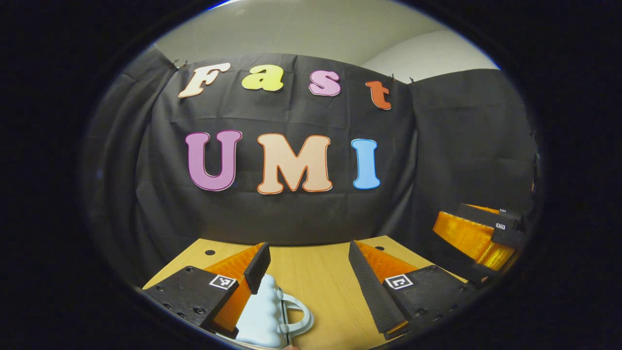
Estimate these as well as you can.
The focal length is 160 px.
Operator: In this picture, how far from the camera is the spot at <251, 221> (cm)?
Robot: 65.7 cm
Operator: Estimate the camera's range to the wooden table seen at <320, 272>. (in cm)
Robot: 47.5 cm
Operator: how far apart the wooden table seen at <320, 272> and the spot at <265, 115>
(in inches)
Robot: 30.2 in
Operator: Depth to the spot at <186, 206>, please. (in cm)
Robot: 57.8 cm
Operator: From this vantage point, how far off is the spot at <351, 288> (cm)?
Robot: 37.1 cm
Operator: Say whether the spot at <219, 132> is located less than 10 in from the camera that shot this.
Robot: no
